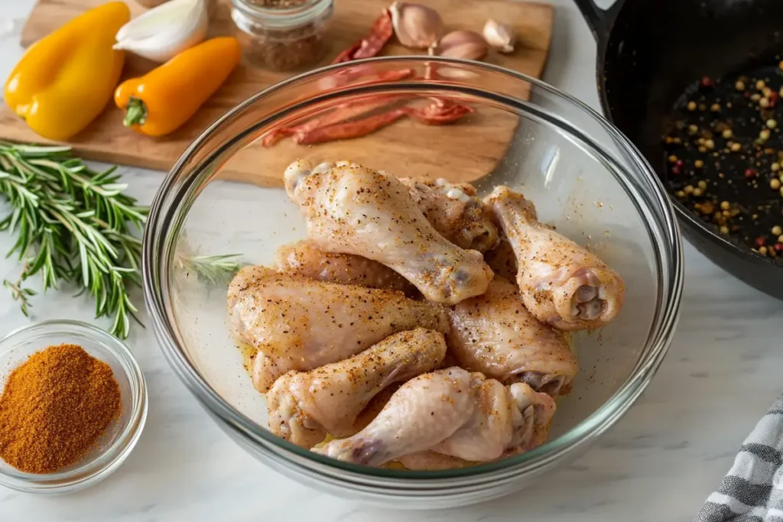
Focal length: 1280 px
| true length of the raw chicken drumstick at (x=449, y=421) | 110 millimeters |
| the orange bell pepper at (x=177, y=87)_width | 36 millimeters |
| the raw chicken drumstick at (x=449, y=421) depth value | 581 millimeters |
